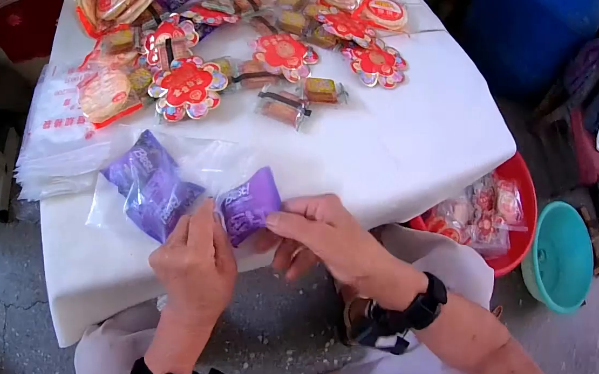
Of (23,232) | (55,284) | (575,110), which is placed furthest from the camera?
(575,110)

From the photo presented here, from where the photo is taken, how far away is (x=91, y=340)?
314mm

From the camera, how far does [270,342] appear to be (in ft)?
2.452

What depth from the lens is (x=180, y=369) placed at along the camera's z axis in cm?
27.8

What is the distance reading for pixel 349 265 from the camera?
0.290 metres

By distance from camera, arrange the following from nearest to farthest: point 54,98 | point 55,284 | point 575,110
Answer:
1. point 55,284
2. point 54,98
3. point 575,110

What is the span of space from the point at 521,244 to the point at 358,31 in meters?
0.768

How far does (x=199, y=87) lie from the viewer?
0.386m

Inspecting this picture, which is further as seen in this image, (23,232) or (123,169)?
(23,232)

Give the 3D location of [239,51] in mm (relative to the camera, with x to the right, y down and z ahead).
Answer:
(-84, -192, 438)

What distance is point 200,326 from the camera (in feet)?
0.945

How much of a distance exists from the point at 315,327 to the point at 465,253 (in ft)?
1.623

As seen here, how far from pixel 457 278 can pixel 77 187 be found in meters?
0.479

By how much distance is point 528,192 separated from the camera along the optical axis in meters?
0.844

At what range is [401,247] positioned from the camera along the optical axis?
529 millimetres

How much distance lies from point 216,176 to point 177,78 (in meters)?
0.142

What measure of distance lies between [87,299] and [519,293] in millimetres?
1127

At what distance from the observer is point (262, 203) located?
1.069ft

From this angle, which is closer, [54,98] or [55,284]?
[55,284]

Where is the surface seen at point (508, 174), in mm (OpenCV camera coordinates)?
(656, -31, 892)

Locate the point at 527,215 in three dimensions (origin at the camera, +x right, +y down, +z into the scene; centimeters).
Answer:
(68.4, 9.4, 82.3)

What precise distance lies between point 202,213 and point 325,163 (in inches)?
6.63
